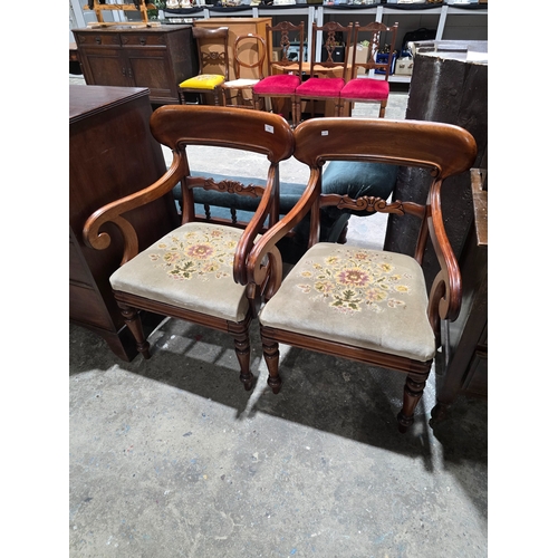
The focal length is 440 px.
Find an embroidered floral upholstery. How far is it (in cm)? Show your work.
Location: (356, 300)
Edges: (282, 287), (425, 314)
Span in pixels = sqrt((425 - 282)^2 + (314 - 287)^2) = 146 px
True span ≈ 46.7 cm
Distance = focal length * true span / span in pixels = 440 * 46.7 / 146 = 140.7 cm
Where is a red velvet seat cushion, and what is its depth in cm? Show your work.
Location: (366, 89)
Edges: (342, 90), (388, 88)
Span in pixels = sqrt((388 - 342)^2 + (90 - 88)^2) = 46 px
True span ≈ 38.6 cm
Distance = focal length * true span / span in pixels = 440 * 38.6 / 46 = 369.2 cm
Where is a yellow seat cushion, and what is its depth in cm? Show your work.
Location: (202, 82)
Edges: (179, 85), (223, 78)
Span in pixels = sqrt((223 - 179)^2 + (85 - 78)^2) = 45 px
True span ≈ 43.7 cm
Distance = focal length * true span / span in pixels = 440 * 43.7 / 45 = 427.3 cm
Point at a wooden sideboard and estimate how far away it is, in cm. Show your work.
Location: (103, 181)
Edges: (109, 346), (114, 87)
Span in pixels = sqrt((114 - 109)^2 + (346 - 87)^2) = 259 px
True span ≈ 95.2 cm
Distance = focal length * true span / span in pixels = 440 * 95.2 / 259 = 161.7 cm
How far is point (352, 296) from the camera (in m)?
1.447
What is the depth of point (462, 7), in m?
4.254
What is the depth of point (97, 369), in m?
1.853
